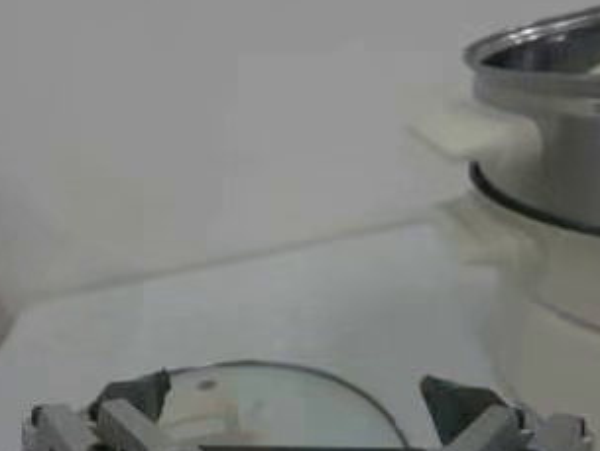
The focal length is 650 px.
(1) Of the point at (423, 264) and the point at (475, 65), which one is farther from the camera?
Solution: the point at (423, 264)
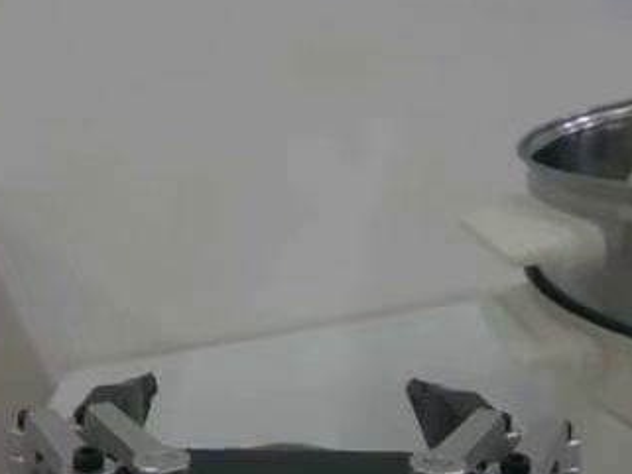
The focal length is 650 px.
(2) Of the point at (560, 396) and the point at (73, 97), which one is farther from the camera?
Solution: the point at (73, 97)
